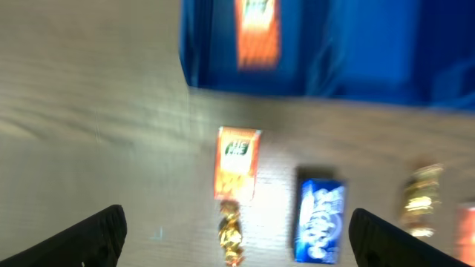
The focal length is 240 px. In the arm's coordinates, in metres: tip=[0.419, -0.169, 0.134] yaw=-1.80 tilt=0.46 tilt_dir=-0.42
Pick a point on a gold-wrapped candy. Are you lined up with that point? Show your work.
Gold-wrapped candy: pixel (230, 227)
Spot straight below the gripper: (228, 169)
Error right in the image: about 0.001 m
Error up in the image: about -0.059 m
Image right, in the arm's axes = (cos(yaw), sin(yaw)) = (cos(-1.80), sin(-1.80)) = (-0.227, -0.974)
Image up, in the arm's axes = (-sin(yaw), cos(yaw)) = (0.974, -0.227)
Move = error right * image right + error up * image up = 0.001 * (-0.227, -0.974) + (-0.059) * (0.974, -0.227) = (-0.058, 0.012) m
Target = tip + move = (0.419, -0.169) + (-0.058, 0.012) = (0.361, -0.157) m
Distance to move = sqrt((-0.058)^2 + 0.012^2) = 0.059 m
Lined up (within 0.02 m)? 0.059 >= 0.02, so no
